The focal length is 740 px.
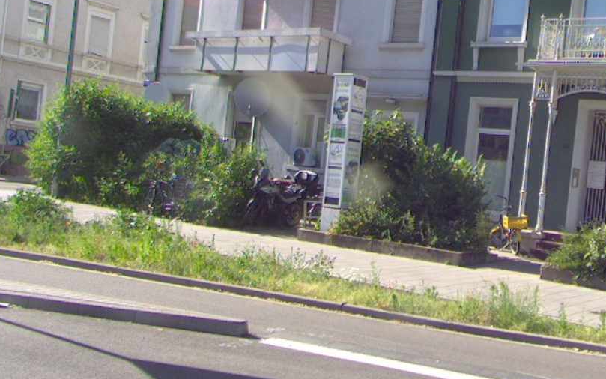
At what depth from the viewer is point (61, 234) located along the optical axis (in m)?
11.8

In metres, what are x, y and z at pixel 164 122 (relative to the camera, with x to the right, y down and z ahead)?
(-3.79, -1.83, 22.21)

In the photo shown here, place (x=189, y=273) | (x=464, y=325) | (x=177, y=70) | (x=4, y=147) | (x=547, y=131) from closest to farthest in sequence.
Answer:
(x=464, y=325)
(x=189, y=273)
(x=547, y=131)
(x=177, y=70)
(x=4, y=147)

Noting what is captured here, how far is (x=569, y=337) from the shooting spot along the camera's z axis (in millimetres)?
7488

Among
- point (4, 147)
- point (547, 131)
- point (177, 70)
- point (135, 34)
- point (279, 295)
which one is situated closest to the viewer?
point (279, 295)

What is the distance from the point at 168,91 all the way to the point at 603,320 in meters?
20.8

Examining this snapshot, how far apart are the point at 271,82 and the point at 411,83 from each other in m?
5.39

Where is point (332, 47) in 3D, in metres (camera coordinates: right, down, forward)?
(0.88, -3.87, 21.24)

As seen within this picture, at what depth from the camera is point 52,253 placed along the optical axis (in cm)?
1081

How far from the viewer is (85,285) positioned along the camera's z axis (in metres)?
8.85

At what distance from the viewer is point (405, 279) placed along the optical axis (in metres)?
11.2

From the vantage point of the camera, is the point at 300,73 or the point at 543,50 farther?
the point at 300,73

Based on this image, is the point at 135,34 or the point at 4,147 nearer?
the point at 4,147

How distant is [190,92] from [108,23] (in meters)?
15.2

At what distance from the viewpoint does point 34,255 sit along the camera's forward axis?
10846 millimetres

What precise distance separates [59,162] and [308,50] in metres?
7.29

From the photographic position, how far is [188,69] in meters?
26.6

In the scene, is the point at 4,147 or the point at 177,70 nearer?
the point at 177,70

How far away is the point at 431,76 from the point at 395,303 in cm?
1207

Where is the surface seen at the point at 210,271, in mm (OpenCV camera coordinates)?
(-1107, 984, 9628)

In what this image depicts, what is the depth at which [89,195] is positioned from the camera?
20864 mm

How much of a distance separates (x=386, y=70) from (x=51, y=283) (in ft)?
44.6

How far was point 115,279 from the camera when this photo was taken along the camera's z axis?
31.5 feet
